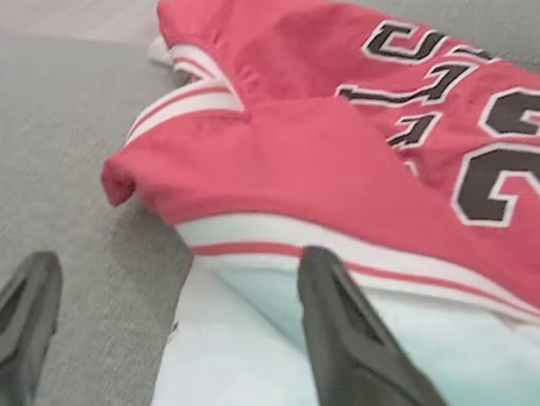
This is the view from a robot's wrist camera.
depth excess of point x=253, y=18 over point x=187, y=288: 14cm.
point x=253, y=18 to point x=410, y=321 straight line: 24cm.
point x=4, y=171 camera depth: 27cm.
point x=144, y=164 depth (from camera): 21cm.
